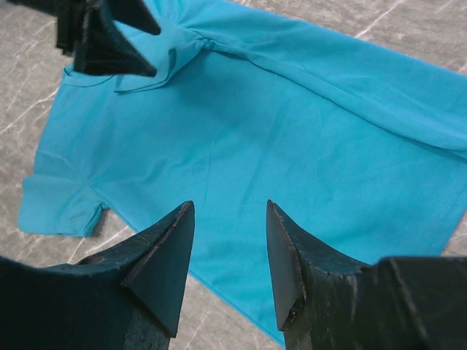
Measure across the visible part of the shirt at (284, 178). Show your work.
Actual size ≈ 58.2 cm
Edges: (56, 96), (449, 237)
Size in the image = √((449 - 56)² + (237 - 96)²) = 418 px
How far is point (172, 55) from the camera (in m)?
0.410
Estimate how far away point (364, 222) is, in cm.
30.9
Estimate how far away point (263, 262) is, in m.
0.328
